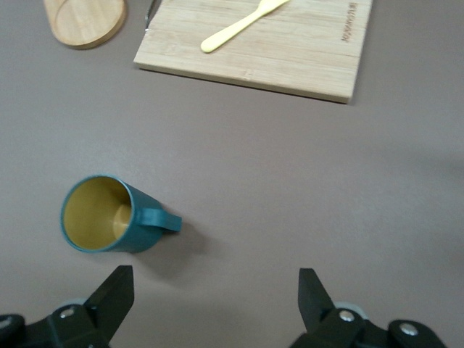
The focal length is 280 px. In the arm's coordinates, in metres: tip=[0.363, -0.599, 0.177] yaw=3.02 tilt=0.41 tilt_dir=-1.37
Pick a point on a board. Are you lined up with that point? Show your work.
Board: pixel (301, 50)
Spot straight below the gripper: (247, 273)
Offset right in the picture ≈ 0.088 m
Offset up in the picture ≈ 0.299 m
Picture right, in the arm's axes = (cos(yaw), sin(yaw)) = (cos(3.02), sin(3.02)) = (-0.993, 0.121)
Picture up, in the arm's axes = (-sin(yaw), cos(yaw)) = (-0.121, -0.993)
Move = offset right × picture right + offset up × picture up = 0.088 × (-0.993, 0.121) + 0.299 × (-0.121, -0.993) = (-0.124, -0.286) m
New position = tip + move = (0.363, -0.599) + (-0.124, -0.286) = (0.239, -0.885) m
Distance to move = √((-0.124)² + (-0.286)²) = 0.312 m
Lined up (within 0.02 m)? 0.312 ≥ 0.02, so no
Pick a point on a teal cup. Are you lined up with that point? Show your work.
Teal cup: pixel (109, 215)
Spot straight below the gripper: (247, 273)
Offset right in the picture ≈ -0.176 m
Offset up in the picture ≈ 0.073 m
Picture right, in the arm's axes = (cos(yaw), sin(yaw)) = (cos(3.02), sin(3.02)) = (-0.993, 0.121)
Picture up, in the arm's axes = (-sin(yaw), cos(yaw)) = (-0.121, -0.993)
Move = offset right × picture right + offset up × picture up = -0.176 × (-0.993, 0.121) + 0.073 × (-0.121, -0.993) = (0.166, -0.094) m
New position = tip + move = (0.363, -0.599) + (0.166, -0.094) = (0.529, -0.693) m
Distance to move = √(0.166² + (-0.094)²) = 0.191 m
Lined up (within 0.02 m)? 0.191 ≥ 0.02, so no
